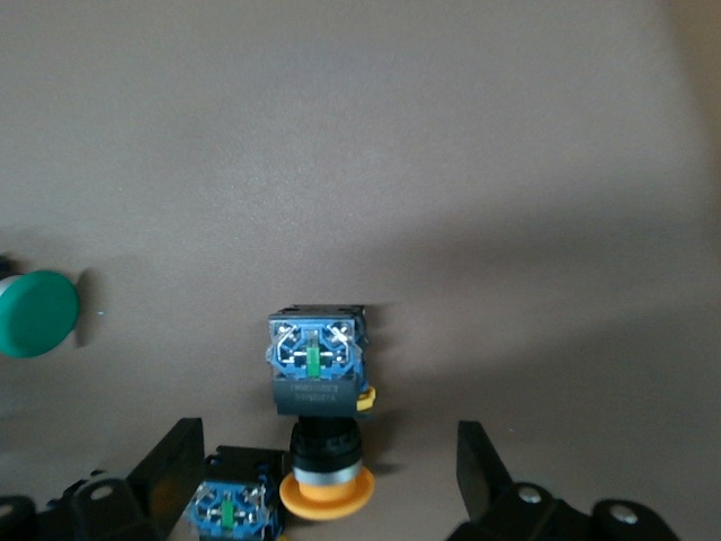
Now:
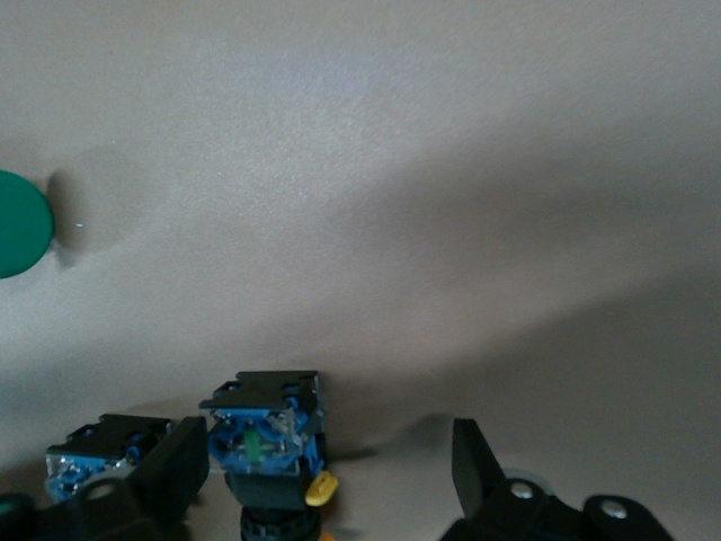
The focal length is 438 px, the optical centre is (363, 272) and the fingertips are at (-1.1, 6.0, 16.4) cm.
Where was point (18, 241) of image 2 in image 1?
[51, 327]
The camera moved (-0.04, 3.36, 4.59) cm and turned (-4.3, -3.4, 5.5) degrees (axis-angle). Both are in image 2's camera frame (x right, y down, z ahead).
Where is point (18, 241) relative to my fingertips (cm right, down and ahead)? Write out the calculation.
Same point in image 1: (51, 327)
Lens distortion: small
Corrected for the turn = (51, 327) rotated by (4.3, 3.4, -5.5) degrees = (96, 319)
Parallax in x = 96 - 18 = 78 px
Pixels from centre = 96 - 363 = -267 px
Depth = (focal length * move right - pixels from centre * move ahead) / parallax = (438 * (-0.04) - (-267) * 4.59) / 78 = (-17.52 - (-1225.53)) / 78 = 1208.01 / 78 = 15.5 cm
Right of the camera ~ -12.4 cm
Down from the camera ~ -1.1 cm
From the fingertips = (right, down, depth) - fingertips = (-12.4, -1.1, 15.5) - (-1.1, 6.0, 16.4) = (-11.3, -7.1, -0.9) cm
If I closed now, would that point be between the fingertips? no
